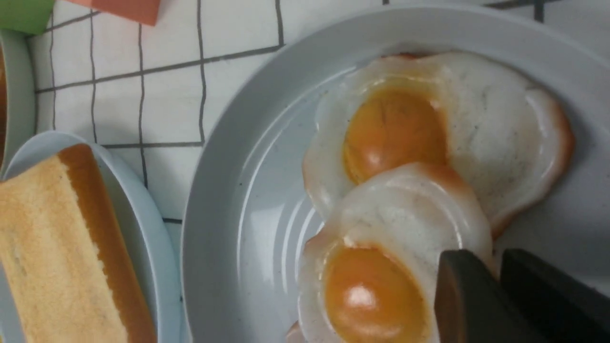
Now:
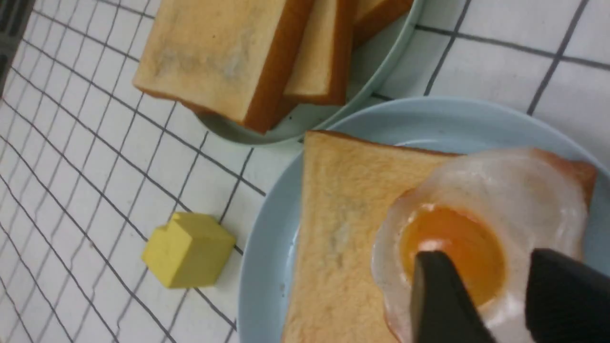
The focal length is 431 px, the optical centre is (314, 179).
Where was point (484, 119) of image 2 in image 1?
[61, 143]
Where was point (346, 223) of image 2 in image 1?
[15, 249]
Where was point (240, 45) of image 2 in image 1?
out of view
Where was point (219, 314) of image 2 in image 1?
out of view
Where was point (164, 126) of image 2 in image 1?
out of view
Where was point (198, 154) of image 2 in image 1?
out of view
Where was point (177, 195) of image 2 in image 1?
out of view
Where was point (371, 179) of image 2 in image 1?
[11, 213]
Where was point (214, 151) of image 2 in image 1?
out of view
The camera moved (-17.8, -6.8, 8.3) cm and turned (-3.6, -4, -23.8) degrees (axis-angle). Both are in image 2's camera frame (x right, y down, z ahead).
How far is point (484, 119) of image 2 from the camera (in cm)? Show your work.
Same point in image 1: (61, 143)
Lens distortion: small
With the camera's turn undone = (61, 143) rotated by (3.6, 4, 23.8) degrees = (136, 27)
Shift in x = 136 - 484 = -348 px
Pixels from centre = 136 - 314 = -178 px
Depth = (focal length · move right - pixels from centre · move ahead) / shift = (431 · (-17.8) - (-178) · 8.3) / (-348) = (-7671.8 - (-1477.4)) / (-348) = -6194.4 / (-348) = 17.8 cm
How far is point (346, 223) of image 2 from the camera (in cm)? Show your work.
Same point in image 1: (15, 249)
Lens distortion: small
With the camera's turn undone = (15, 249) rotated by (3.6, 4, 23.8) degrees = (59, 105)
Shift in x = 59 - 346 = -287 px
Pixels from centre = 59 - 314 = -255 px
Depth = (focal length · move right - pixels from centre · move ahead) / shift = (431 · (-17.8) - (-255) · 8.3) / (-287) = (-7671.8 - (-2116.5)) / (-287) = -5555.3 / (-287) = 19.4 cm
